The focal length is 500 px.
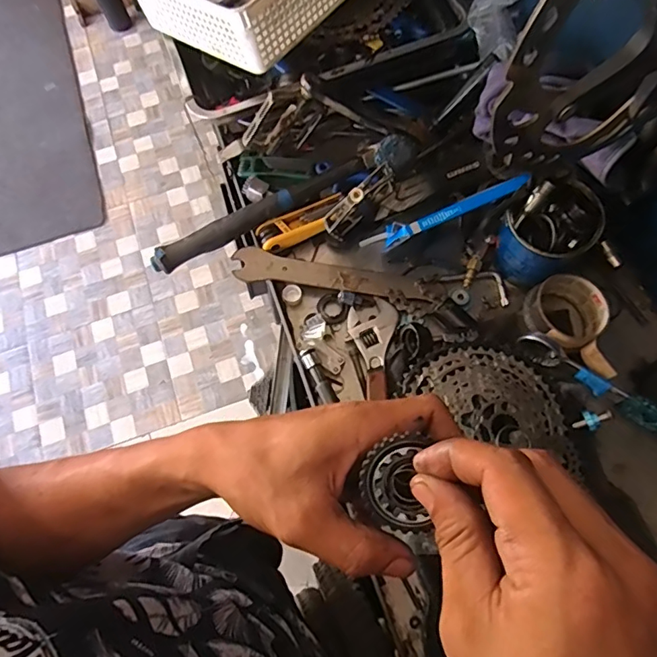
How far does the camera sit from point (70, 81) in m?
1.840

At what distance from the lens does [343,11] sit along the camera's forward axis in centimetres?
66.9

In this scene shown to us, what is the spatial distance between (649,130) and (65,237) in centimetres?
165.3

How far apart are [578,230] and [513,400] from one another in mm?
199

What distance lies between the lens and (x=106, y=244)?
64.90 inches

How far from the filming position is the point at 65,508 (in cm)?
31.3

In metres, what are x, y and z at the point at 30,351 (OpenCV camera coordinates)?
(-0.907, 0.069, 1.533)

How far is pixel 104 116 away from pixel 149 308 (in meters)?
0.793

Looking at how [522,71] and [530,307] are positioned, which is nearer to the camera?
[522,71]

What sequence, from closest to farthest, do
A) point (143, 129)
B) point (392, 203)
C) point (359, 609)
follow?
1. point (392, 203)
2. point (359, 609)
3. point (143, 129)

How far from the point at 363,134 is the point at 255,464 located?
577 mm

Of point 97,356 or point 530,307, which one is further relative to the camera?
point 97,356

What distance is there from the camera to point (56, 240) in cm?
164.7

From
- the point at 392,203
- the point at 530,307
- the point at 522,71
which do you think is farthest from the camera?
the point at 392,203

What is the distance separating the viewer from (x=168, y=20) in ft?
2.071

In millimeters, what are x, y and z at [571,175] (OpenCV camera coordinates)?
(267, -169, 555)

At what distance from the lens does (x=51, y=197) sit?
1698 millimetres

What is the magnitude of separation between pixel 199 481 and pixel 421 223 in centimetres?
40.8

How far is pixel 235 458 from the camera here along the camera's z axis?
0.872 feet

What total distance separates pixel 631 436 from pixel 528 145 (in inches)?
18.72

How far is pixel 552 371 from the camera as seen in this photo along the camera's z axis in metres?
0.575

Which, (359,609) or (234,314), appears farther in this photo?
(234,314)

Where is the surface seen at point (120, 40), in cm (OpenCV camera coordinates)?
(-79.6, -110.3, 192.9)
